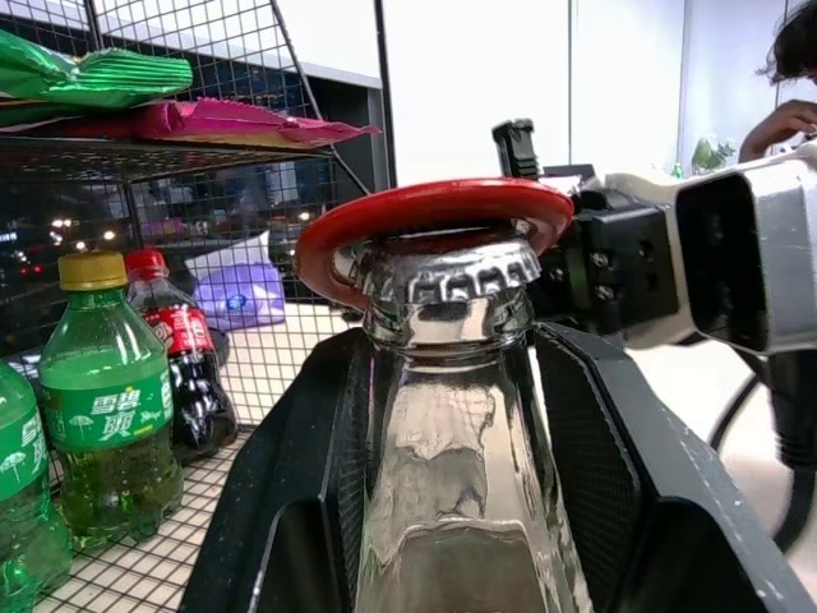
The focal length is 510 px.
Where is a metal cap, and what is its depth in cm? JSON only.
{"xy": [427, 271], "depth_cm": 7.5}
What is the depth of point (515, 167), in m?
0.17
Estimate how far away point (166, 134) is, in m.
0.17
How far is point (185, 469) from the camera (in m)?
0.35
